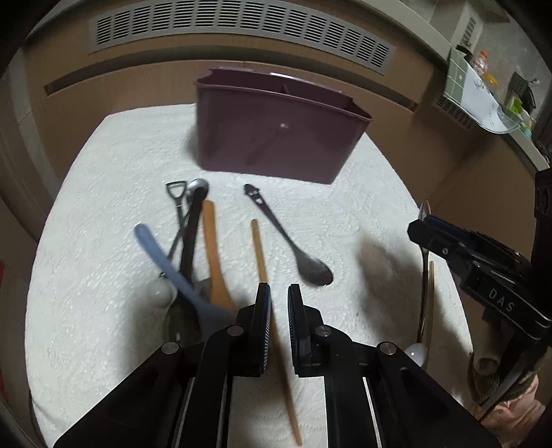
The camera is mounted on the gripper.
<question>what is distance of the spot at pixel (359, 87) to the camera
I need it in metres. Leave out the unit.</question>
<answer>0.355</answer>
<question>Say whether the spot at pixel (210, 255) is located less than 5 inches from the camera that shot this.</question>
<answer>No.</answer>
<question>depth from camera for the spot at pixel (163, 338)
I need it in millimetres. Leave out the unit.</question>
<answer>128</answer>
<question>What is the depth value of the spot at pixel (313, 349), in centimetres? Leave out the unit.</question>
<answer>7.0</answer>
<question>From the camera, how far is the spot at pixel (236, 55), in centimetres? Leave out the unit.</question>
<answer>27.3</answer>
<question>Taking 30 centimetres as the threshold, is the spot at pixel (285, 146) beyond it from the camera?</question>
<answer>No.</answer>
